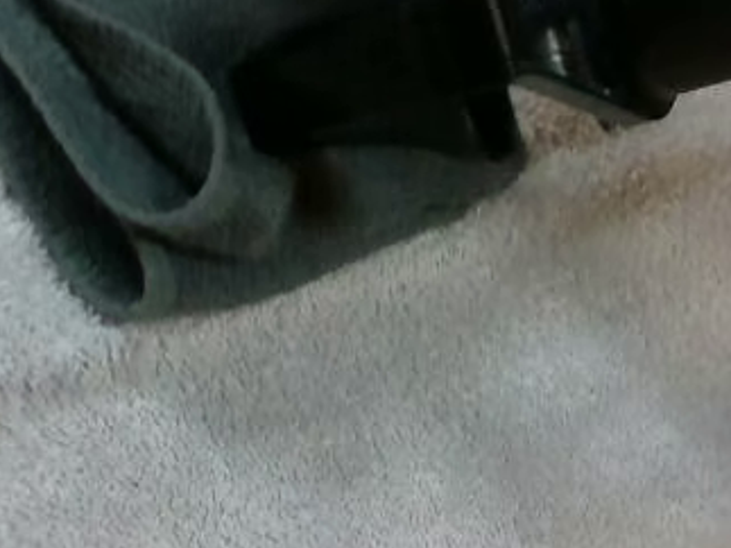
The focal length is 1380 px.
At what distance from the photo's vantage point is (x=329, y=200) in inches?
14.57

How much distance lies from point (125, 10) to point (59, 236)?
0.06 meters

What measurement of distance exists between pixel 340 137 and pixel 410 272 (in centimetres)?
7.6

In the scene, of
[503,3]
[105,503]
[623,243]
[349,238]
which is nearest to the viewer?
[503,3]

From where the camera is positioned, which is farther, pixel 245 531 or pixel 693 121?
pixel 693 121

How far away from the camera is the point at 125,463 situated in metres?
0.33

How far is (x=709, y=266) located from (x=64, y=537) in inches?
9.99

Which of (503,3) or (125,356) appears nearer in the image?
(503,3)

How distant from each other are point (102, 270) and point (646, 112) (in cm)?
13.4

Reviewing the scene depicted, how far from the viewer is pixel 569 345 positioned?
422mm

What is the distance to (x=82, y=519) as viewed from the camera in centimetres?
31.6

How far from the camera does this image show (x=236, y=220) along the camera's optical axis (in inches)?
13.22

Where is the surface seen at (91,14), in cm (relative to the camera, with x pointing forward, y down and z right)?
(33.4, -6.0, -6.3)

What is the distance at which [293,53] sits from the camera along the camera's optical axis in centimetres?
32.1

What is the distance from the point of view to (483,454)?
389 millimetres

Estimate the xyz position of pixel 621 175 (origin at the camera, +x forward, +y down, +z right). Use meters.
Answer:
(0.460, -0.033, 0.085)

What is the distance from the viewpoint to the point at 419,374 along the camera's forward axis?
0.39 m

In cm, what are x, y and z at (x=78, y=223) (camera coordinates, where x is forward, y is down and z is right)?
(33.9, -1.2, -6.9)

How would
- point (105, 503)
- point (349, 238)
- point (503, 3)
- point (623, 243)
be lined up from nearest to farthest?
1. point (503, 3)
2. point (105, 503)
3. point (349, 238)
4. point (623, 243)

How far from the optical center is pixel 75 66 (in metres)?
0.34

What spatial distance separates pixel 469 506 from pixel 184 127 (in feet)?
0.43

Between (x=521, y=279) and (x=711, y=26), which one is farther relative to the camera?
(x=521, y=279)

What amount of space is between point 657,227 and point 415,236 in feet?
0.34
